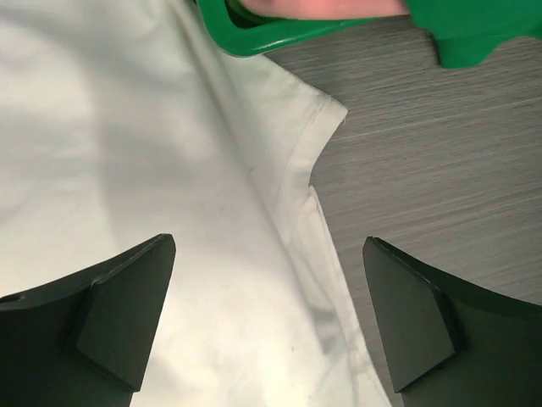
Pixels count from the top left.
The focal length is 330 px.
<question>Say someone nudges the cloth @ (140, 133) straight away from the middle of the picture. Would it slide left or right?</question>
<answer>Left.</answer>
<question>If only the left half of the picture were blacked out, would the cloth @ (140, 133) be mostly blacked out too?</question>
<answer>Yes.</answer>
